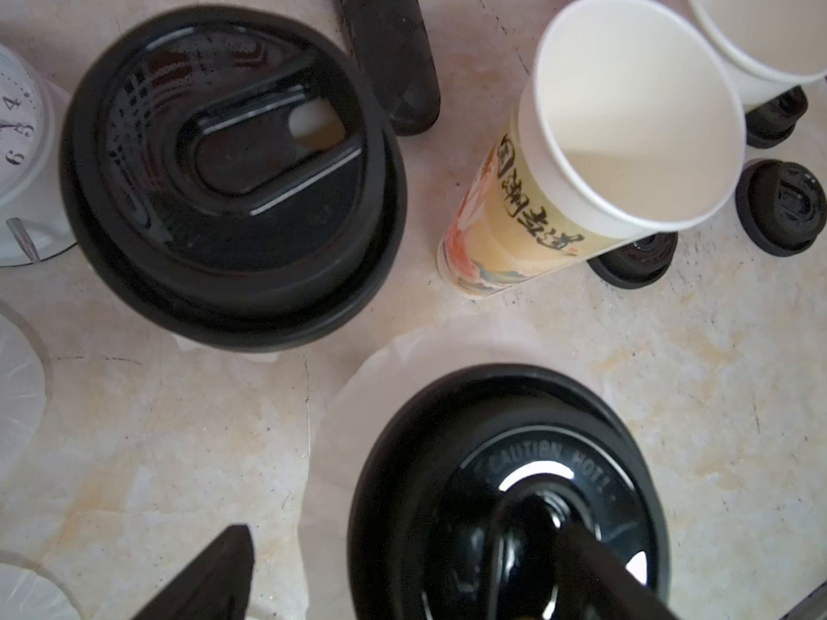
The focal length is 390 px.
> Check the distance from my fingertips to the cup at pixel [615, 86]. No need to be exact.
About 188 mm.
